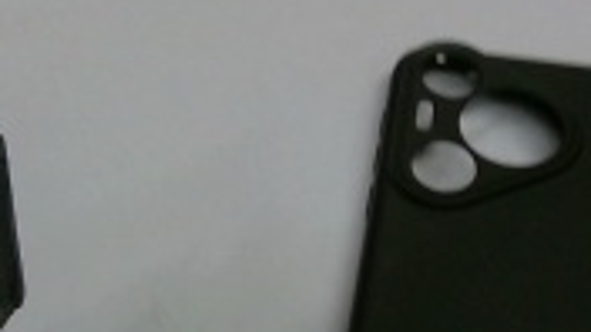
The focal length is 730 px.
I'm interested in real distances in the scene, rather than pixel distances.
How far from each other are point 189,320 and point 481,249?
76 millimetres

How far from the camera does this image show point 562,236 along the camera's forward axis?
187 millimetres

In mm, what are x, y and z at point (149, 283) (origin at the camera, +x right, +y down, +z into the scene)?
(-38, 31, 192)

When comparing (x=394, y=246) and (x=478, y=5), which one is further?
(x=478, y=5)

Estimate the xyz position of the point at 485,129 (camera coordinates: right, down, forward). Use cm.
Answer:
(5.8, -1.1, 22.1)

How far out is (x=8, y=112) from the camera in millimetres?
231

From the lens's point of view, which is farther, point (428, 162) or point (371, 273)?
point (428, 162)

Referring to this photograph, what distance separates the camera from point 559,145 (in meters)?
0.211

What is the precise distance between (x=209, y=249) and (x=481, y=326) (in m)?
0.073

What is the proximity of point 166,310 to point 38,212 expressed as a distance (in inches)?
1.97

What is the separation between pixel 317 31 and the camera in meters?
0.251

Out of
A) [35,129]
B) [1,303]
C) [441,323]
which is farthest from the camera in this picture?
[35,129]

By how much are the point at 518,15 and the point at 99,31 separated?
0.147 metres

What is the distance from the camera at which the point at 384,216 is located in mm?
193

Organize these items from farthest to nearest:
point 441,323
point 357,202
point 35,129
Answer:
point 35,129, point 357,202, point 441,323

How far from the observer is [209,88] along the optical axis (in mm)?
235

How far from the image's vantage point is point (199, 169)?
0.707 ft

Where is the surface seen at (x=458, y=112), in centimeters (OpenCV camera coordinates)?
(4.9, -1.6, 21.9)

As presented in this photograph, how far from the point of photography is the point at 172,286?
19.2 centimetres

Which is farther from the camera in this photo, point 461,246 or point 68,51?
point 68,51

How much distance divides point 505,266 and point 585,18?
11.5 centimetres

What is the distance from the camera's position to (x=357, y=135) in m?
0.222

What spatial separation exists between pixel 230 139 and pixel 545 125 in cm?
9.6
